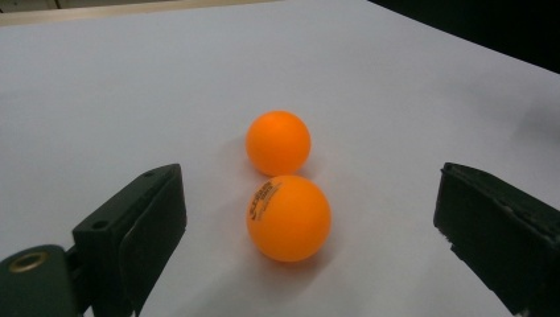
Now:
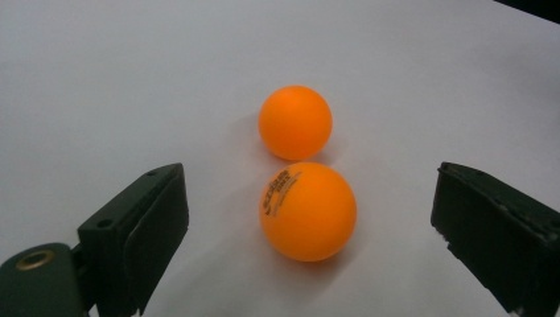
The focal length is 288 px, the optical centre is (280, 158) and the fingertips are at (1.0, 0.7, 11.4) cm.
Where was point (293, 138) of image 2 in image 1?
[276, 155]
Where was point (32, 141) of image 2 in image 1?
[34, 161]
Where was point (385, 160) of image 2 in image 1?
[360, 175]
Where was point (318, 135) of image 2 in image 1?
[299, 153]
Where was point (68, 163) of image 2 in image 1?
[68, 180]
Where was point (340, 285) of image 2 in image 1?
[318, 284]
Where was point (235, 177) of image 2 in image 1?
[225, 191]
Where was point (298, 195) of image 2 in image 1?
[280, 202]
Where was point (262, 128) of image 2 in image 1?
[248, 148]
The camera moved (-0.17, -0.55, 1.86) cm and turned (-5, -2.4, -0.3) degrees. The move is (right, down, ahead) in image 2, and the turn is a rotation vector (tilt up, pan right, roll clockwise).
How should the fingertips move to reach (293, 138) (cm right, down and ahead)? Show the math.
In image 1: (276, 155)
Lens distortion: small
Without the rotation = (276, 155) rotated by (5, 2.4, 0.3) degrees = (288, 130)
Parallax in y = 130 − 138 = -8 px, too small to triangulate
Depth ≈ 14.1 cm
Right of the camera = (x − centre x) × depth ÷ focal length = (293 − 280) × 14.1 ÷ 288 = 0.6 cm
Down from the camera = (y − centre y) × depth ÷ focal length = (138 − 158) × 14.1 ÷ 288 = -1.0 cm
From the fingertips = (right, down, depth) − fingertips = (0.6, -1.0, 14.1) − (1.0, 0.7, 11.4) = (-0.4, -1.7, 2.7) cm
Would closing now pinch that exact spot? no
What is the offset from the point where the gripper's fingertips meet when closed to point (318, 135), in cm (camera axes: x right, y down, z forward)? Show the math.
In image 1: (299, 153)
Lens distortion: small
Without the rotation = (299, 153) rotated by (5, 2.4, 0.3) degrees = (311, 128)
Parallax in x = 311 − 318 = -7 px, too small to triangulate
Depth ≈ 14.4 cm
Right of the camera = (x − centre x) × depth ÷ focal length = (318 − 280) × 14.4 ÷ 288 = 1.9 cm
Down from the camera = (y − centre y) × depth ÷ focal length = (135 − 158) × 14.4 ÷ 288 = -1.1 cm
From the fingertips = (right, down, depth) − fingertips = (1.9, -1.1, 14.4) − (1.0, 0.7, 11.4) = (0.9, -1.8, 3.0) cm
Would closing now pinch that exact spot? no
